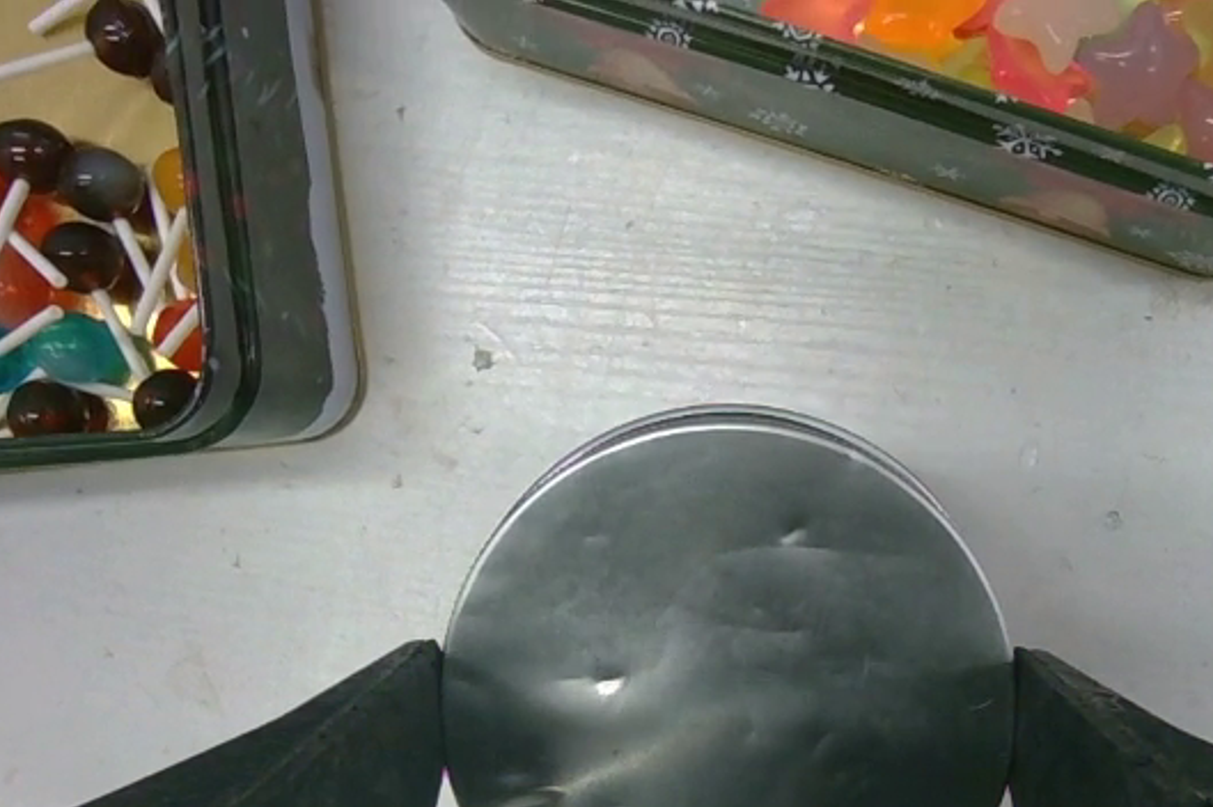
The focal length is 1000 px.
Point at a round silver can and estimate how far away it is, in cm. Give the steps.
Position in the image: (728, 679)
Opposite edges: (443, 696), (1012, 696)
Apparent size = 1012 - 443 = 569 px
Real size ≈ 7.9 cm
Distance = focal length * real size / apparent size = 1000 * 7.9 / 569 = 13.9 cm
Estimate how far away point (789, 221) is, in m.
0.198
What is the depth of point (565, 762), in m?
0.139
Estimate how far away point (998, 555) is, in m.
0.203
